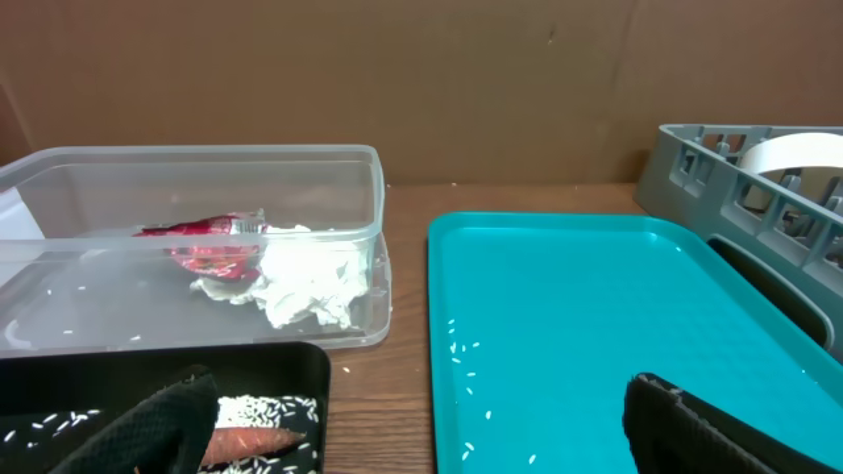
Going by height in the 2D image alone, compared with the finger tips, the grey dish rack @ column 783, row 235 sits higher.
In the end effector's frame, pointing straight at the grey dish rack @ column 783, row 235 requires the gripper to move down.
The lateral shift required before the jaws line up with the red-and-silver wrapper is 140 millimetres to the left.
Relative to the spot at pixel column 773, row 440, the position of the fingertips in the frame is higher.
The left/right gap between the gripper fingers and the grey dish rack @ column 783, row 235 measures 327 millimetres to the right.
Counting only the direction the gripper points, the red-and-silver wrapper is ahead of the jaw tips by 195 millimetres.
